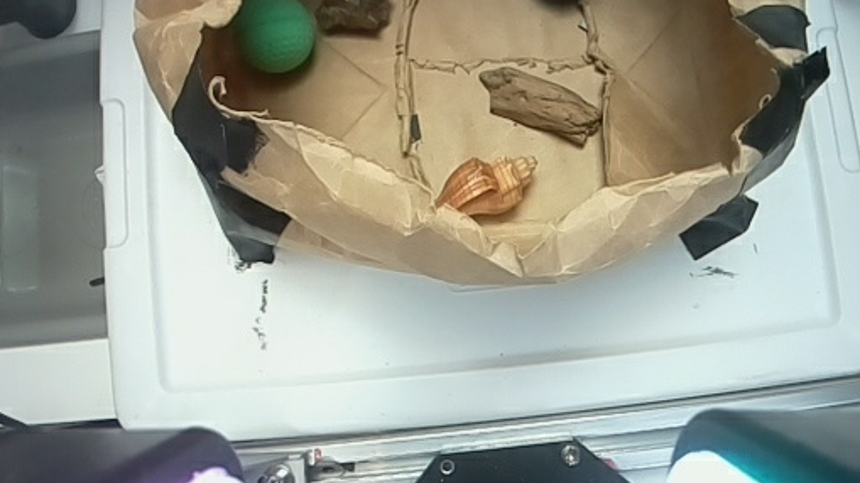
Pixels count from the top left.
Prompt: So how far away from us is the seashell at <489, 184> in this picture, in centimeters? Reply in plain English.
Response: Measured from the camera, the seashell at <489, 184> is 26.6 centimeters away.

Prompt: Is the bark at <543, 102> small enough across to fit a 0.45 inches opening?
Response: No.

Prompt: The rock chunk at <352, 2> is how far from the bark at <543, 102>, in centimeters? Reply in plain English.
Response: The bark at <543, 102> and the rock chunk at <352, 2> sit about 11.1 centimeters from each other.

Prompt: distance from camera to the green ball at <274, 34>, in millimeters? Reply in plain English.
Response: The distance from the camera to the green ball at <274, 34> is 275 millimeters.

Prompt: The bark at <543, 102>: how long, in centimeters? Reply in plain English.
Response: End to end, the bark at <543, 102> spans about 6.8 centimeters.

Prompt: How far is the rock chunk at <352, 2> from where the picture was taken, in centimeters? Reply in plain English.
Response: The rock chunk at <352, 2> sits 28.0 centimeters from the camera.

